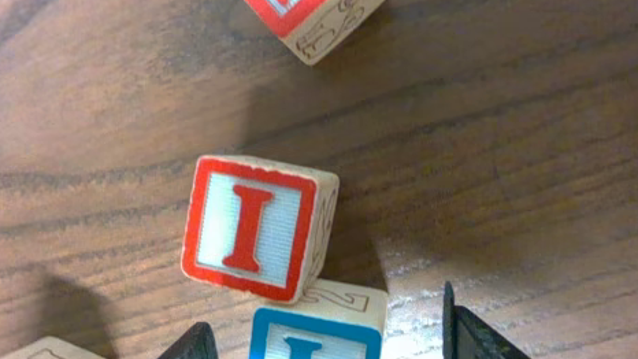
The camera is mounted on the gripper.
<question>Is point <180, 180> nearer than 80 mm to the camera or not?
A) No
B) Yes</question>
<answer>A</answer>
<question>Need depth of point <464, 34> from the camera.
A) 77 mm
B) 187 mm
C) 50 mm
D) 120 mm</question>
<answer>D</answer>
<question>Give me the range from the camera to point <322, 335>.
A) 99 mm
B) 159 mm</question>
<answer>A</answer>
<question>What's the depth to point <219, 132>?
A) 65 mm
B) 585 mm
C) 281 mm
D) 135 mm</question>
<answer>D</answer>
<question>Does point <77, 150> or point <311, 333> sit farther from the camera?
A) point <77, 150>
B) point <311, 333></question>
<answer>A</answer>
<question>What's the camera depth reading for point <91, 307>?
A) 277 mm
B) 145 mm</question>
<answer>B</answer>
